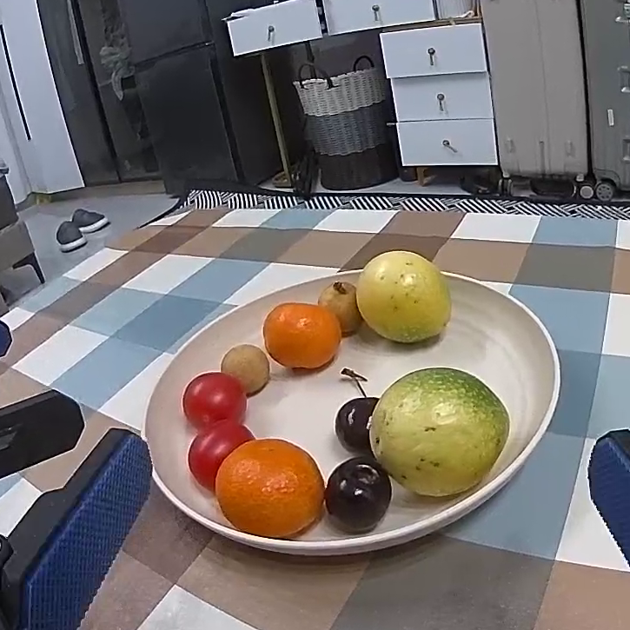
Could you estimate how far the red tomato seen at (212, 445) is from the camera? 7.9 in
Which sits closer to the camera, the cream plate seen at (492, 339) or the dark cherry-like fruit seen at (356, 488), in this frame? the dark cherry-like fruit
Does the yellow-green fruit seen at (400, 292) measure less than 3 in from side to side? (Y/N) Y
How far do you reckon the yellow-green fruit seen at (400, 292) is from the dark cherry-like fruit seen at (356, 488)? 4.4 in
